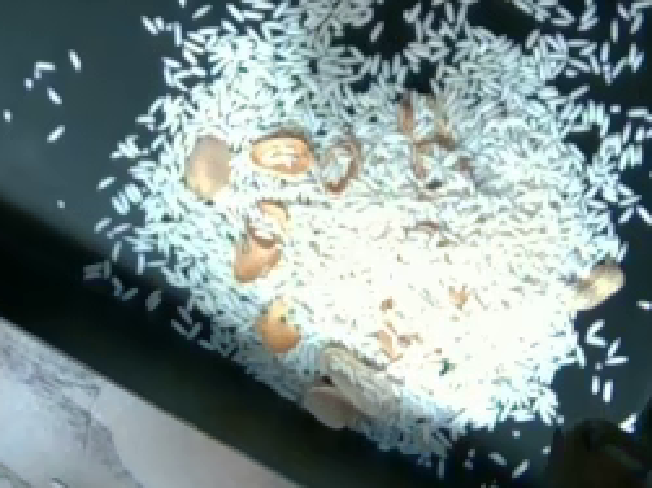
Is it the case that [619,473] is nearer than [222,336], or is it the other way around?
[619,473]

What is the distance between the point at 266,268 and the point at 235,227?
16 mm

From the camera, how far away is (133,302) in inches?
10.26

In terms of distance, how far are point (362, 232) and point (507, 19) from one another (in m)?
0.078

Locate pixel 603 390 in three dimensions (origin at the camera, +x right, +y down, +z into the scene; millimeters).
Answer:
(85, 45, 276)

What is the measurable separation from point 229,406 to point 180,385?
0.016 m

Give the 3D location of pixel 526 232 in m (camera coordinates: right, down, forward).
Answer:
(0.059, -0.004, 0.261)

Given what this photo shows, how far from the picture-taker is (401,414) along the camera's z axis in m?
0.270

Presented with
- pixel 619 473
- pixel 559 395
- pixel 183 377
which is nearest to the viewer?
pixel 619 473

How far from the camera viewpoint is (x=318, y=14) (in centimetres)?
25.2

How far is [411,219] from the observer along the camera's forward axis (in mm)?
257

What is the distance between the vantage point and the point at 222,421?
246mm

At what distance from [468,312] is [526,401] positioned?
36 mm

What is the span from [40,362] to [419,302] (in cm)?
12.0

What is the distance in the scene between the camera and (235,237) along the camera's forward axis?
0.259 metres

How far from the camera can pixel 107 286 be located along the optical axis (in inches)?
10.21

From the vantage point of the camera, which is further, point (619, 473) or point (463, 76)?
point (463, 76)

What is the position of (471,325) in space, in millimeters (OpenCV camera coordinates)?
(43, 24, 263)

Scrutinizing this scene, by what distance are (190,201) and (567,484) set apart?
0.180 metres

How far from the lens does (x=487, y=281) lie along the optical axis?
261mm

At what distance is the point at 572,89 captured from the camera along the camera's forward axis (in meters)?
0.261

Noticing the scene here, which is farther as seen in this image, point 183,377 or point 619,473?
point 183,377

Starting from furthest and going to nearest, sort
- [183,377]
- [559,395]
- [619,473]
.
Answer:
[559,395] > [183,377] > [619,473]
